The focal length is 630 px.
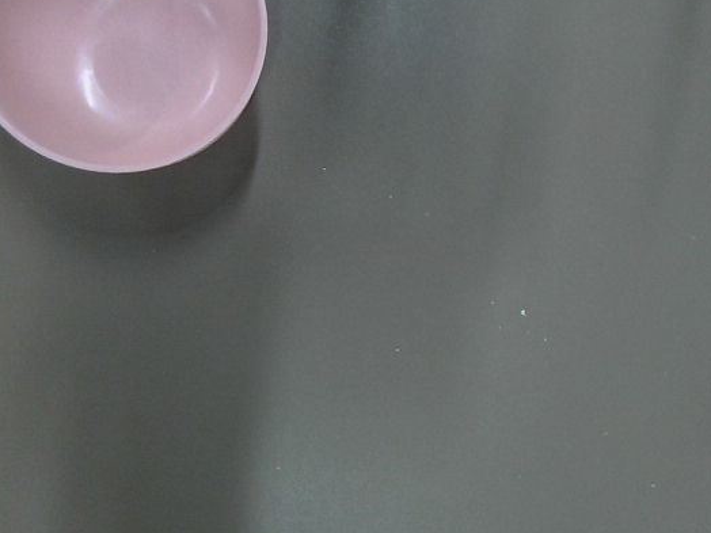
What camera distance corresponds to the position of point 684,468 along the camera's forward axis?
13.84 inches

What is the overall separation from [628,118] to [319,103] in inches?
6.97

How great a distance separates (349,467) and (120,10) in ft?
0.905

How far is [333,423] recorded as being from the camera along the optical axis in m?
0.340

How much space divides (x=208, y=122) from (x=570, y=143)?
201 mm

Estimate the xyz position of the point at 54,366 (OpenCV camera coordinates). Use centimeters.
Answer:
(-15.6, 5.2, 33.3)

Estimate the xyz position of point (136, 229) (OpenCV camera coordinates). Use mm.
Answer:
(-116, -19, 338)

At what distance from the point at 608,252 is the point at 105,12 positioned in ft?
1.007

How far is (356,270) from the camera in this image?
0.344 m

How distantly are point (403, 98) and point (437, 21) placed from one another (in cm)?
4.8

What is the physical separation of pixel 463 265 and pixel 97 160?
197mm

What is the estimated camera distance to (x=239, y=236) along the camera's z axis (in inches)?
13.42

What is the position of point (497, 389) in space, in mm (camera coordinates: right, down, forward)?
(79, 69, 346)

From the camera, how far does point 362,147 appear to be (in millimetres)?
346

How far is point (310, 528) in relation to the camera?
1.110ft

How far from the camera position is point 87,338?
335 mm

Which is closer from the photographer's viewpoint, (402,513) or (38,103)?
(38,103)

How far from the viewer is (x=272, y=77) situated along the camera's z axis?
344 millimetres

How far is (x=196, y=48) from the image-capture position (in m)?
0.343

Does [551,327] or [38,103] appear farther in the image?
[551,327]

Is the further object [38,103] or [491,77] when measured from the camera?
[491,77]
